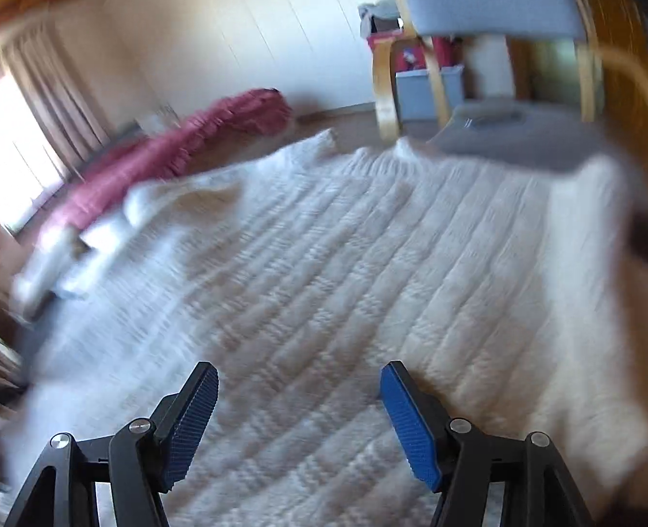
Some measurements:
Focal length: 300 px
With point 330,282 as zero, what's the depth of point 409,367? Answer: -4.7 centimeters
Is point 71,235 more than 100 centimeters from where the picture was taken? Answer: nope
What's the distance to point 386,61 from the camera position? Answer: 40.1 centimeters
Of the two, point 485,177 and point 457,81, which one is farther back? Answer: point 457,81
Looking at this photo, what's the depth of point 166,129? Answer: 293.2 centimeters
